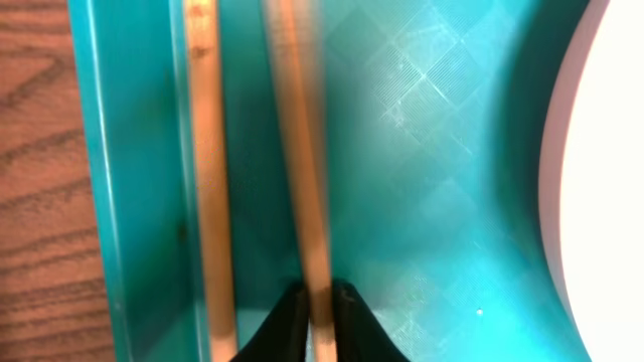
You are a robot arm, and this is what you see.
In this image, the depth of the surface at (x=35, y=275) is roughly 0.098 meters.
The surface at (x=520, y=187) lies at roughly 0.093 meters from the camera.
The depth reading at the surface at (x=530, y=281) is 0.098 meters.
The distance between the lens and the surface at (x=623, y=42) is 0.076 meters.
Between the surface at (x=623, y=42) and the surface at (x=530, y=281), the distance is 0.067 meters.
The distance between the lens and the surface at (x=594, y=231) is 0.086 meters.
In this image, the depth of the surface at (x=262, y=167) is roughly 0.091 meters.
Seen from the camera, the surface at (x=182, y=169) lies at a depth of 0.090 meters.
